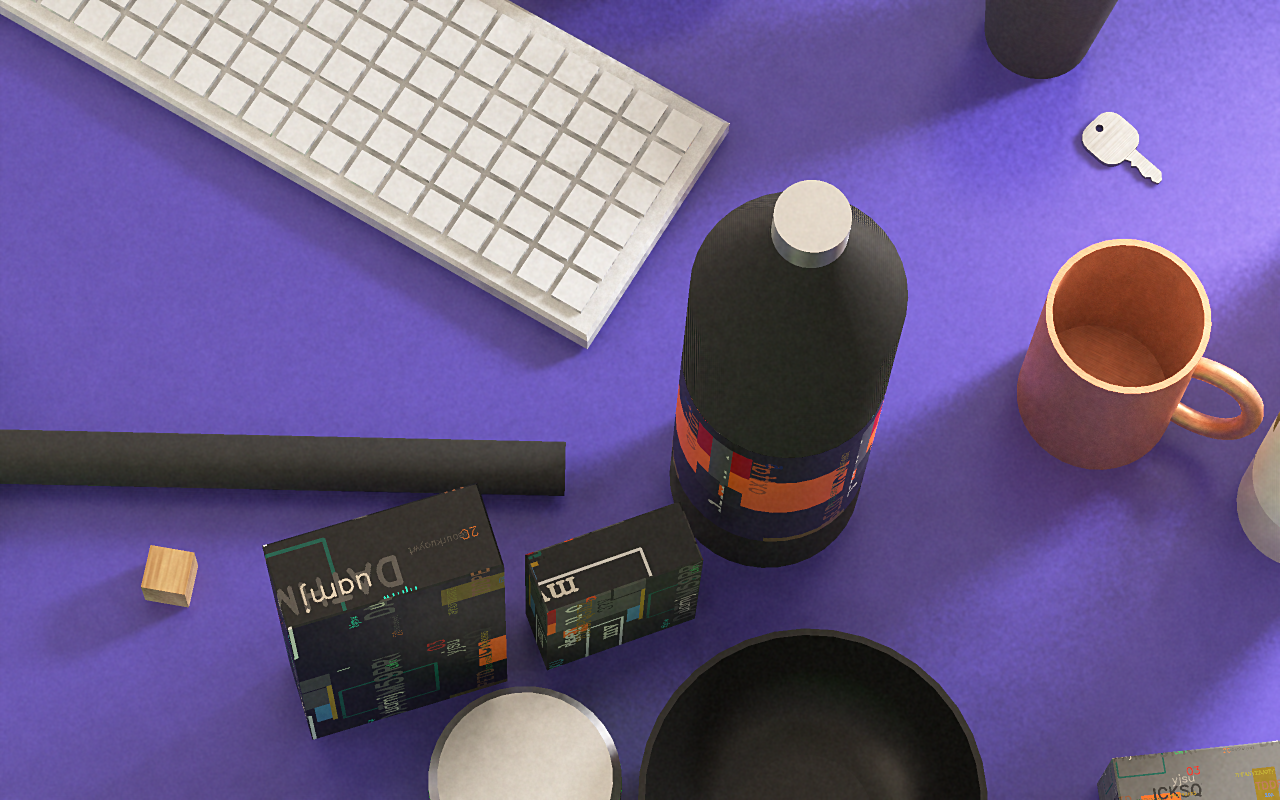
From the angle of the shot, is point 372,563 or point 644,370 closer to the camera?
point 372,563

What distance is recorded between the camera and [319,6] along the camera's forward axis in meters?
1.74

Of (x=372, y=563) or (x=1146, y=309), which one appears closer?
(x=372, y=563)

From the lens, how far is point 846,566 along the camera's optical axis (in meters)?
1.67

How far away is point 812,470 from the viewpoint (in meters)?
1.54

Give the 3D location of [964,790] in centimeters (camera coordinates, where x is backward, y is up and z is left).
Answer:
(-159.4, -17.1, -14.2)

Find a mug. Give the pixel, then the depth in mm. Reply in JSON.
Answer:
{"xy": [1124, 342], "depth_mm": 1703}

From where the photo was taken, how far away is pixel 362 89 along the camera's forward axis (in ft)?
5.65

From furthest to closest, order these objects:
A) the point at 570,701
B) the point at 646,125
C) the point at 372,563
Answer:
the point at 646,125 → the point at 570,701 → the point at 372,563

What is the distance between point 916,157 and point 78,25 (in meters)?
0.40

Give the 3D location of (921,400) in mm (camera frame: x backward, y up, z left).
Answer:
(-1695, 0, -131)

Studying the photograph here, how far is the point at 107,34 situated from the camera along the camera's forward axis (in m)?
1.73

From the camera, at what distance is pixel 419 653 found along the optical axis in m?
1.56

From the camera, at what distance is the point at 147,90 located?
172.5 centimetres

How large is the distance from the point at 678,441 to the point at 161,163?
30.3cm

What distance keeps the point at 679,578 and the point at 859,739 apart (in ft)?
0.39

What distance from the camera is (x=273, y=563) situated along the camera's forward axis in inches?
58.05
